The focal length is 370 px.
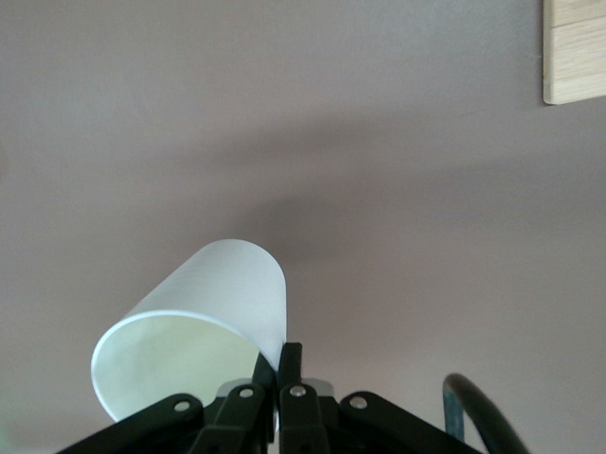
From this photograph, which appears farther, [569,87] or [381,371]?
[381,371]

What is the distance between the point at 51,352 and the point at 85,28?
0.43 m

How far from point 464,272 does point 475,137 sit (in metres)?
0.13

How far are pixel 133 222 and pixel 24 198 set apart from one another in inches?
5.42

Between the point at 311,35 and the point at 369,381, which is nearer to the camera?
the point at 311,35

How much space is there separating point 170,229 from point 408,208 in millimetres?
253

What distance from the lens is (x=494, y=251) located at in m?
0.35

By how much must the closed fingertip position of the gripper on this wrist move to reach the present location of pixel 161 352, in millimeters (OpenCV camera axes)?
(-56, -2, 5)

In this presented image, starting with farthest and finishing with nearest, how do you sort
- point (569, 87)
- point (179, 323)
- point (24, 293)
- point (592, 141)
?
point (24, 293) → point (592, 141) → point (569, 87) → point (179, 323)

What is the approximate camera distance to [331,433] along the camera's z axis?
0.11 meters

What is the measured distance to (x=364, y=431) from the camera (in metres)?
0.10

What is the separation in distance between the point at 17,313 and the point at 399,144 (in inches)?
21.45

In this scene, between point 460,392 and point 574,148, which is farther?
point 574,148

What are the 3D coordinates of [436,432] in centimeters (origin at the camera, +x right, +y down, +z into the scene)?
(3.4, 5.4, 9.5)

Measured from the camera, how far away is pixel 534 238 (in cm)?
33.9

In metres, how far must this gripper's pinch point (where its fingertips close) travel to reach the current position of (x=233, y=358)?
0.03

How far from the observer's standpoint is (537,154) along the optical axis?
0.31 metres

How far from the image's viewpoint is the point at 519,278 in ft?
1.17

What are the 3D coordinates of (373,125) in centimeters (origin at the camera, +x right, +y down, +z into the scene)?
(6.1, -9.2, 32.5)

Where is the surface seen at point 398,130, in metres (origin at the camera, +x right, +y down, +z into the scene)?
(0.082, -0.087, 0.324)

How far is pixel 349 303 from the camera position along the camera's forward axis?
0.40 meters

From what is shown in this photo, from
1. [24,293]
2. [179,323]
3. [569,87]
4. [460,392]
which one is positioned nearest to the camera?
[460,392]

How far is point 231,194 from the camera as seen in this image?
1.229ft

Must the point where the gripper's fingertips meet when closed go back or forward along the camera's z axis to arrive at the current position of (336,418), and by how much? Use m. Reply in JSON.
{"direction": "back", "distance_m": 0.054}

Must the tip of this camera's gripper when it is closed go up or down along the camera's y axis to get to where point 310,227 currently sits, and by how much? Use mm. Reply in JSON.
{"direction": "up", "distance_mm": 61}

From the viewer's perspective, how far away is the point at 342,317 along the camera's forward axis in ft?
1.34

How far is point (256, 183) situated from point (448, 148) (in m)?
0.18
